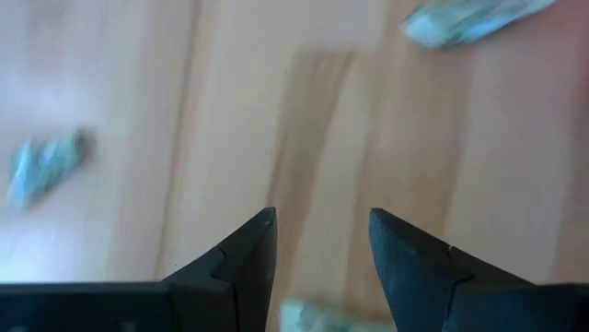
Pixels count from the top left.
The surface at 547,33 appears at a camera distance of 5.1 in.
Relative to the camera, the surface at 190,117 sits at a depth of 6.3 in.
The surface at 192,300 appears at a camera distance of 1.6 in.
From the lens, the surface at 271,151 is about 5.9 in away.
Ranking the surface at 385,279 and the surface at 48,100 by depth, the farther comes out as the surface at 48,100.
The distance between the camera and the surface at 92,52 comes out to 6.7 in.
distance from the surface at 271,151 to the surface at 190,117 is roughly 1.9 in
